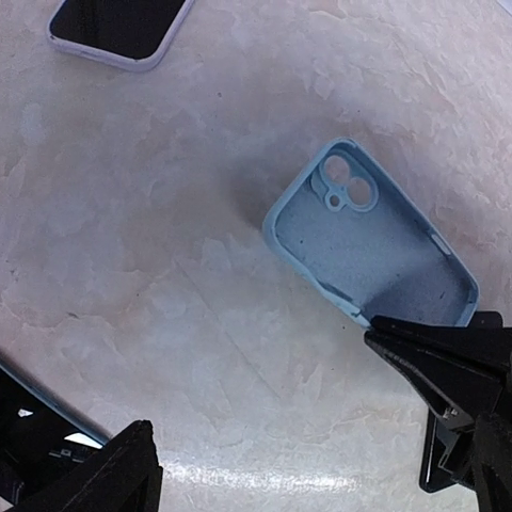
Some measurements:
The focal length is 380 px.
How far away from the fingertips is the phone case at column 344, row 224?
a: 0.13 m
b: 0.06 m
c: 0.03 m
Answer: a: 0.13 m
